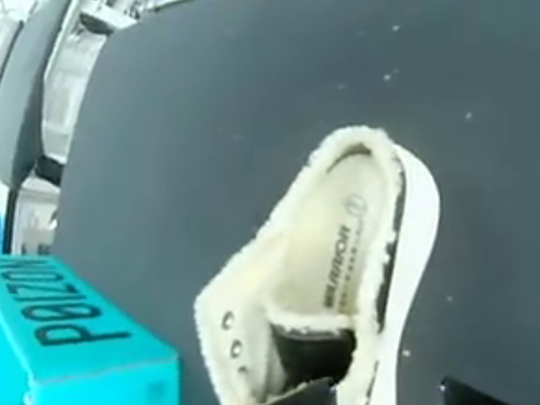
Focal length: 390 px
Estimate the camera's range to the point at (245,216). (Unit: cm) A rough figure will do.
about 32 cm
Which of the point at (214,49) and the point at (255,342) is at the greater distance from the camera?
the point at (214,49)
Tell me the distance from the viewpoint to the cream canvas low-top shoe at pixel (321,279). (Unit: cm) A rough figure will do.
about 23 cm
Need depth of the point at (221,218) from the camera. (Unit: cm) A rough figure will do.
about 34 cm
